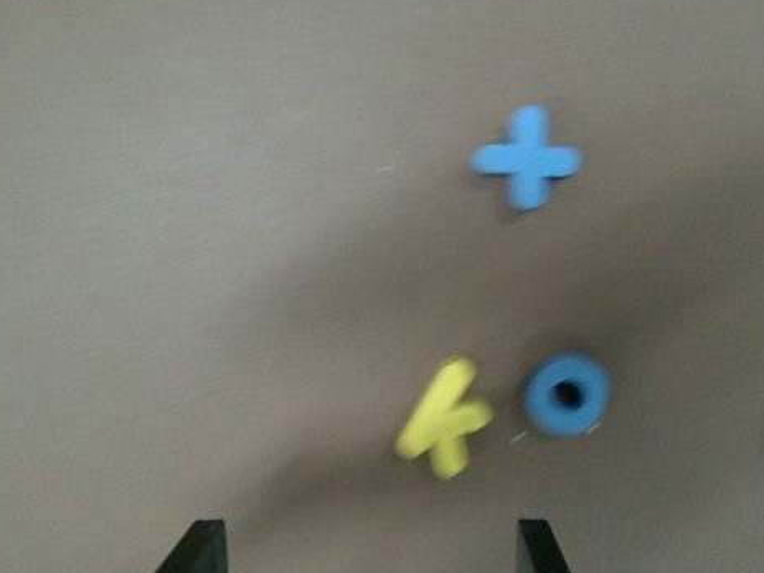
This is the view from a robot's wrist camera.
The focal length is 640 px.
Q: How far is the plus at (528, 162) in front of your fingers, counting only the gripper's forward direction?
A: 38 mm
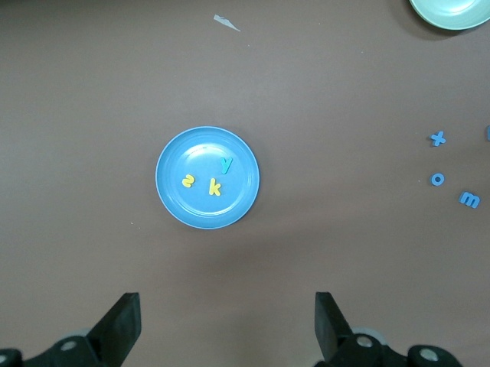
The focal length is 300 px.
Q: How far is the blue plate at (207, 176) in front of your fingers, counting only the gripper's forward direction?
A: 422 mm
